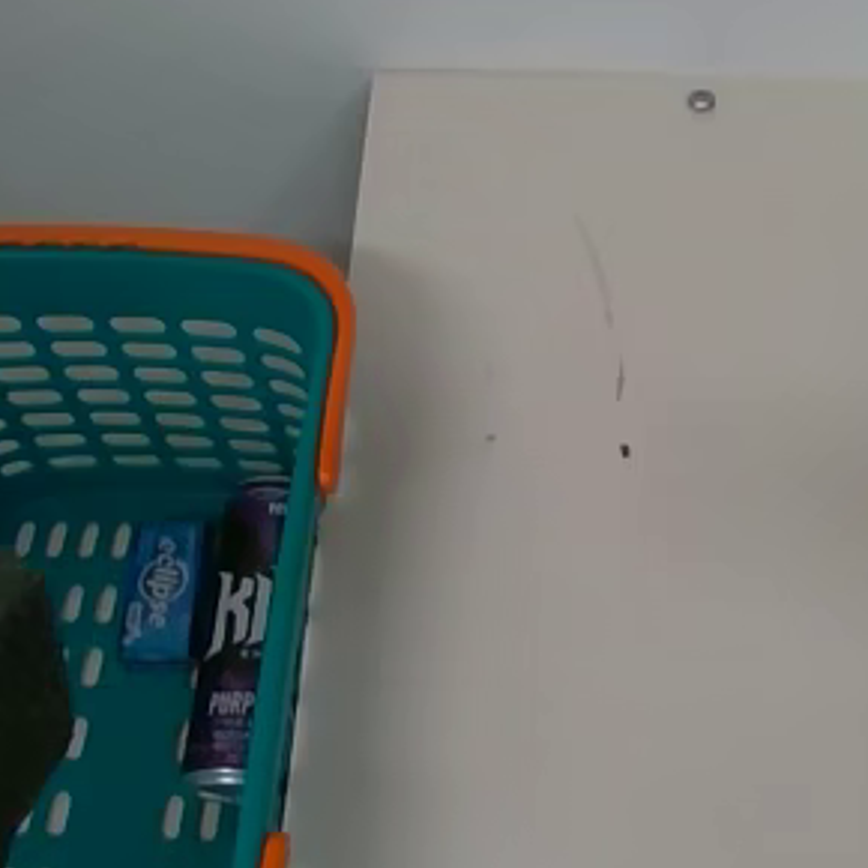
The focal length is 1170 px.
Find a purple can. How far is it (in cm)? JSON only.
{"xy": [234, 618], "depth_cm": 55.9}
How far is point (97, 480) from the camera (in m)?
0.64
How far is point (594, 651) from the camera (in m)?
0.46
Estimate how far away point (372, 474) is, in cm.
50.0
